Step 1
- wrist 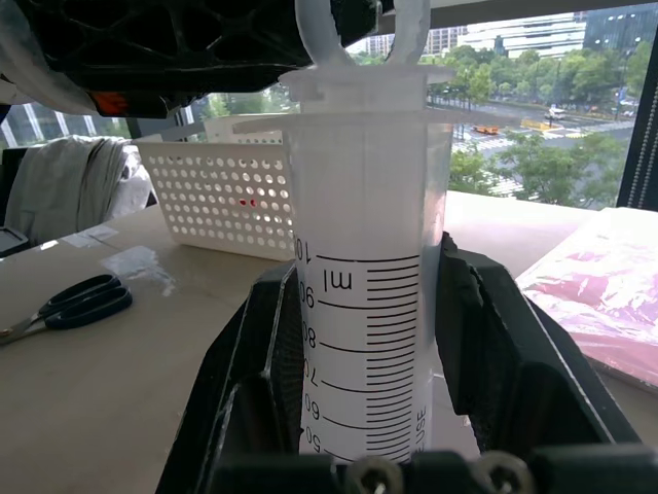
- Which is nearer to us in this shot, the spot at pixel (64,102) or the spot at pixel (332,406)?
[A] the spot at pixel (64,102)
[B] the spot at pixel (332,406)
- B
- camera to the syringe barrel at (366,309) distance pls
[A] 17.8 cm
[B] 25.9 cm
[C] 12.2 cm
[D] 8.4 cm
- D
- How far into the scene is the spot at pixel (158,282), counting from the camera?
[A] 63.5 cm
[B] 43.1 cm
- B
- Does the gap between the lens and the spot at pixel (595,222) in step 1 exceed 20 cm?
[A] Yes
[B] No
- A
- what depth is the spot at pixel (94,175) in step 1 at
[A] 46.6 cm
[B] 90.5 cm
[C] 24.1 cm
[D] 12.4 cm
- B
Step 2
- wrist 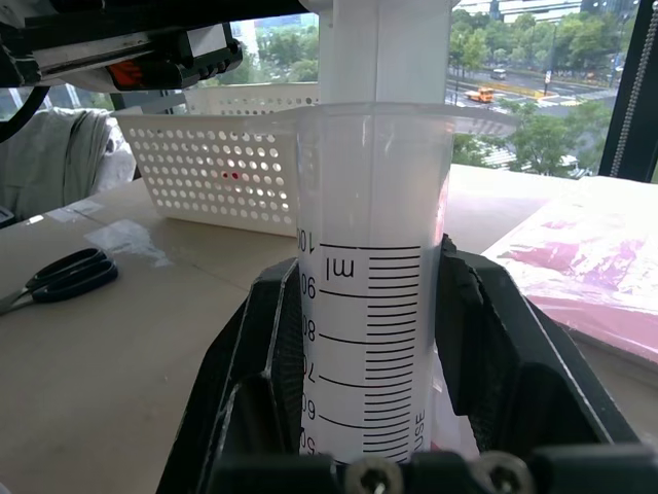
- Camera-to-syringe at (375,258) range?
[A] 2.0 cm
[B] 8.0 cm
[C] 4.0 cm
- B
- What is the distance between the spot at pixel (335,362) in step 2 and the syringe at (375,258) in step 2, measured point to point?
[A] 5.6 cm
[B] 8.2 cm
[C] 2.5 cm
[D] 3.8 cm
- C
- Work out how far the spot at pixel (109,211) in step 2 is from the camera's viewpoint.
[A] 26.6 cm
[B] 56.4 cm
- B
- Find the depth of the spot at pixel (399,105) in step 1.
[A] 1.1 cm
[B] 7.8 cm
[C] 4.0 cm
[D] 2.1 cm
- B
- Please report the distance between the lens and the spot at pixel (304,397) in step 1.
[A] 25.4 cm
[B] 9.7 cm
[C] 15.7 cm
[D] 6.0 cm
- B
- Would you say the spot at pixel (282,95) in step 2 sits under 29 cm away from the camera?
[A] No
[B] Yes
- A
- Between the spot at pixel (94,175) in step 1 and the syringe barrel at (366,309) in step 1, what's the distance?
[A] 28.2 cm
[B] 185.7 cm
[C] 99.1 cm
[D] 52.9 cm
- C
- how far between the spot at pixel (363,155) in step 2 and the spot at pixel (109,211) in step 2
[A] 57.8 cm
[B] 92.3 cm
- A
